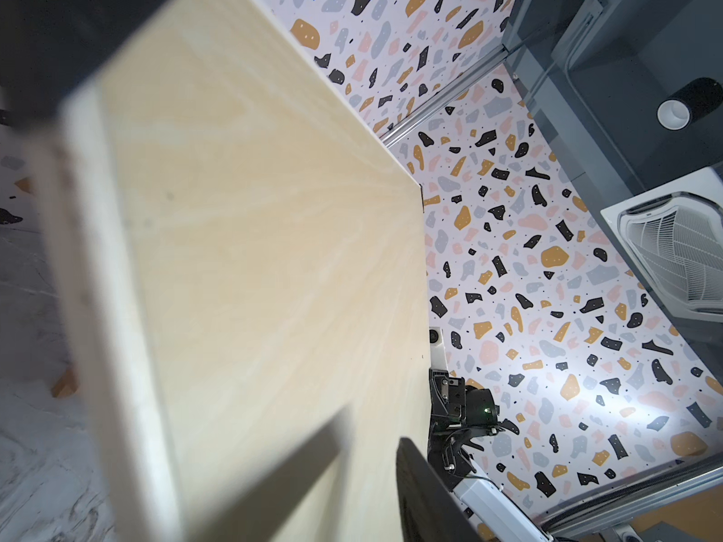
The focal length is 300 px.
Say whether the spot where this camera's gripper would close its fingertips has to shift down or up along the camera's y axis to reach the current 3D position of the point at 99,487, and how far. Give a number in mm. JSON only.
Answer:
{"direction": "down", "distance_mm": 184}

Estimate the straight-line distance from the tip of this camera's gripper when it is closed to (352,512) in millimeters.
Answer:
34

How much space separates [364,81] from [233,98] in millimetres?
617

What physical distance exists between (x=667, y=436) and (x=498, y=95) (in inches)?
31.72

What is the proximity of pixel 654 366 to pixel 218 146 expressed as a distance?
3.186 ft

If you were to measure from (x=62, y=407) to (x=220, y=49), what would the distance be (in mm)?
472

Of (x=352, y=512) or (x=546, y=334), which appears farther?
(x=546, y=334)

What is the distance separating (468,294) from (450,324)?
83mm

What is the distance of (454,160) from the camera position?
808 mm

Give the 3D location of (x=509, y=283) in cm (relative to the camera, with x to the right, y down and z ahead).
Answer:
(35.6, 3.1, 78.7)

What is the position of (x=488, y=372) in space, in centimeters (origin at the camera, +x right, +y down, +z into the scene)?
(31.2, 24.0, 79.3)

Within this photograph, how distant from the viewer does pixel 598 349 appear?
0.751 metres

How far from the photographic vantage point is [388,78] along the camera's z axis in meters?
0.631

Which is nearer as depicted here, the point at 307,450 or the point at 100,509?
the point at 307,450

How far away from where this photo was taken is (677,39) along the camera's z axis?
1.477m

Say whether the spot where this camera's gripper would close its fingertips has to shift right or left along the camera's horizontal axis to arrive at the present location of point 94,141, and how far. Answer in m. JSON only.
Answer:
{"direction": "left", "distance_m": 0.025}

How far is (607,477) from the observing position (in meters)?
0.745

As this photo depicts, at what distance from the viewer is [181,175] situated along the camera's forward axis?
1.74 inches

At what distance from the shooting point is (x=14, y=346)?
0.311 meters

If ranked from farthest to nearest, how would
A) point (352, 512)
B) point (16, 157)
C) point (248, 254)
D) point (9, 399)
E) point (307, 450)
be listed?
1. point (16, 157)
2. point (9, 399)
3. point (352, 512)
4. point (307, 450)
5. point (248, 254)

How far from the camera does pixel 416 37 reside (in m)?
0.565

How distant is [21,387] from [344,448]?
42.8 cm

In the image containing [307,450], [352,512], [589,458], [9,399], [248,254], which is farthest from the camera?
[589,458]

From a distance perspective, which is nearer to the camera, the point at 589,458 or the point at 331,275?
the point at 331,275

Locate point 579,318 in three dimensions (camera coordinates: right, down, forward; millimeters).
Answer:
(498, 104, 759)

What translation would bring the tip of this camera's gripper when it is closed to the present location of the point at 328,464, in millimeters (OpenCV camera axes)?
(0, 4, 1)

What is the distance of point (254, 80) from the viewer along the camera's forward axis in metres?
0.059
